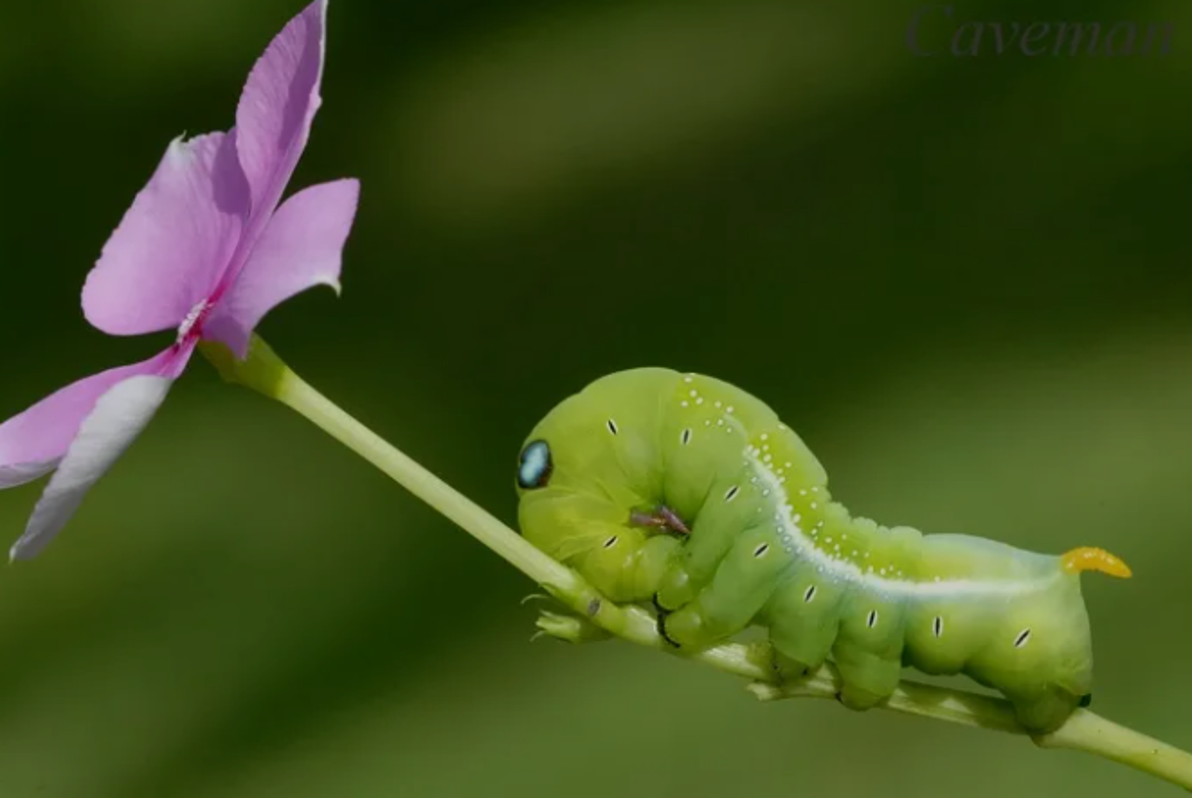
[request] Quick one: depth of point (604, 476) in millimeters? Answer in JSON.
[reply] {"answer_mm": 245}
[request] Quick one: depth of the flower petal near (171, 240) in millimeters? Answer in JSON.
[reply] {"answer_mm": 216}
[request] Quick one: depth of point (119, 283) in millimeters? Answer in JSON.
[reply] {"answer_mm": 215}
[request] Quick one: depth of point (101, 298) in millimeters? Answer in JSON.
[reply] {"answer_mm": 215}
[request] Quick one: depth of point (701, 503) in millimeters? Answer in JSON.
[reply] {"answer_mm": 245}
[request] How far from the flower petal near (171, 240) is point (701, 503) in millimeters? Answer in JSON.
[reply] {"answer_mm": 59}
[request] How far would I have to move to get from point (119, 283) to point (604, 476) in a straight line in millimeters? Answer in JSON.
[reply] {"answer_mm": 54}
